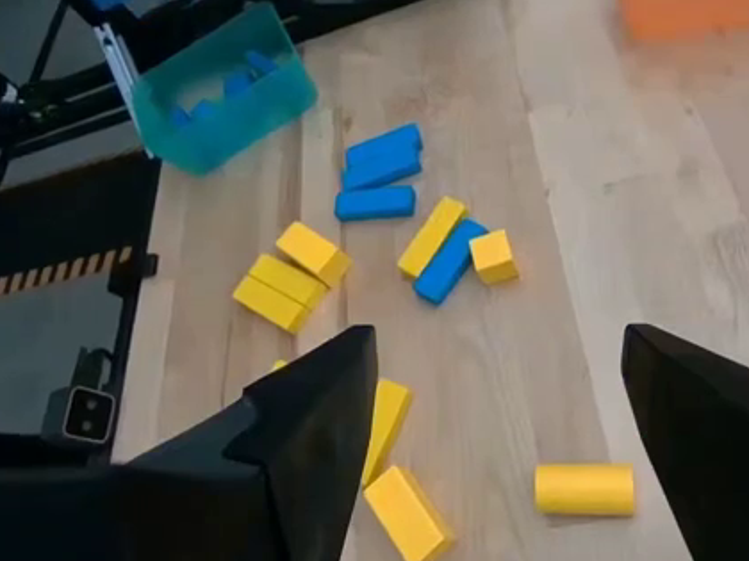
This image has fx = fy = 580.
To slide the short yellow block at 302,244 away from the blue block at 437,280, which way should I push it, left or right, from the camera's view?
left

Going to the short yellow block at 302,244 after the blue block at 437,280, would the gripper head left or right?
left

